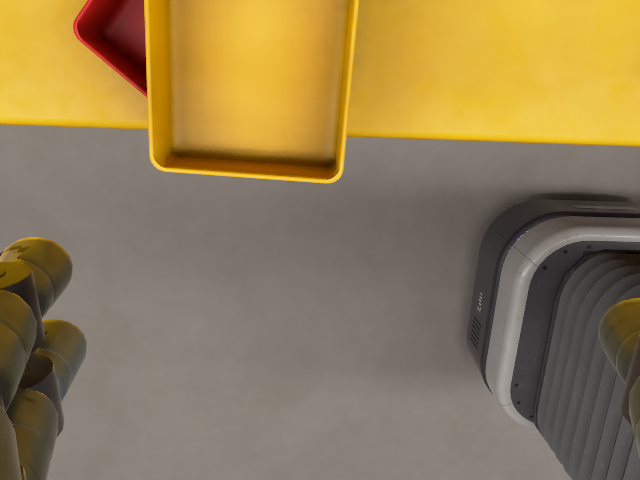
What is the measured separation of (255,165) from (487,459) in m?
1.389

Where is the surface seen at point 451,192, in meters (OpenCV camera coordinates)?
(0.311, -0.112, 1.164)

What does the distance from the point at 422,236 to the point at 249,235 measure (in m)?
0.420

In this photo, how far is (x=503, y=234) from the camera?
1078mm

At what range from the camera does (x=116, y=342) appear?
1.279 metres

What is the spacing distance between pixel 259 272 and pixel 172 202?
10.53 inches

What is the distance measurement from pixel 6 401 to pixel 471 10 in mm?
378

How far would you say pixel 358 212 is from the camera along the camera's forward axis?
1176mm

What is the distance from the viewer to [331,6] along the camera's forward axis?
314mm

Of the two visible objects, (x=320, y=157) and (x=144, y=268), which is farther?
(x=144, y=268)

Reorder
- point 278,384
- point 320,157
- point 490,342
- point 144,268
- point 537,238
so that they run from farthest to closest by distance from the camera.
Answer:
point 278,384, point 144,268, point 490,342, point 537,238, point 320,157

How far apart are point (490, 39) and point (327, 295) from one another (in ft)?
3.055

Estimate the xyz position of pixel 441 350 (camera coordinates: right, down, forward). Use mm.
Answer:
(321, 292, 1302)

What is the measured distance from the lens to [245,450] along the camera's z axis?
4.582 feet

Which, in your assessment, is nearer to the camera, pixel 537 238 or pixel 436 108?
pixel 436 108

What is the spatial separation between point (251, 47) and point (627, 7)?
277 millimetres

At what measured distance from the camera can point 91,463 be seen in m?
1.403

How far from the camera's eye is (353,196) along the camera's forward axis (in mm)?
1164

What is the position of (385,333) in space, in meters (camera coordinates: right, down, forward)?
(0.171, 0.244, 1.283)

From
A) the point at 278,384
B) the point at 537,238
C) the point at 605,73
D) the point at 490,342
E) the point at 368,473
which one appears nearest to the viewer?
the point at 605,73

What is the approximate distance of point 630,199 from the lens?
1176mm

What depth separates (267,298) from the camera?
1.245 meters

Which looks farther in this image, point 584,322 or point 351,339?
point 351,339
